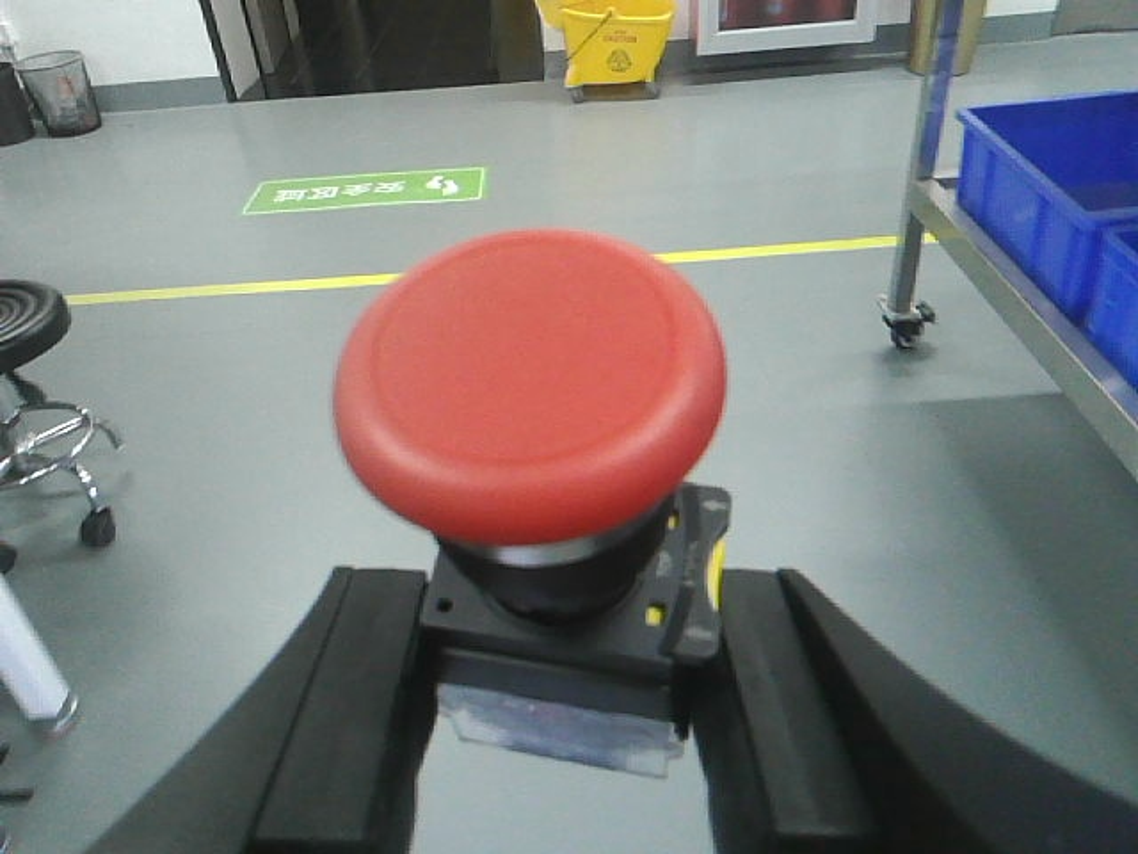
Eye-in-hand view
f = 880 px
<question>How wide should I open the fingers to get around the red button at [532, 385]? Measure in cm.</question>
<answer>4.0 cm</answer>
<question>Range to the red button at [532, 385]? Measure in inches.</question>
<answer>3.5 in</answer>
